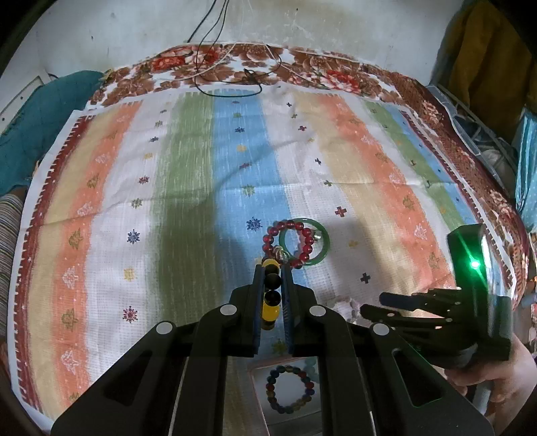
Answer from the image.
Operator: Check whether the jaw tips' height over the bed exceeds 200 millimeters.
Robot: Nope
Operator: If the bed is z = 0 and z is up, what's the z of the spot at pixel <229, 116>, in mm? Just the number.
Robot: 0
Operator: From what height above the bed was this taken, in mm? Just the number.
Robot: 263
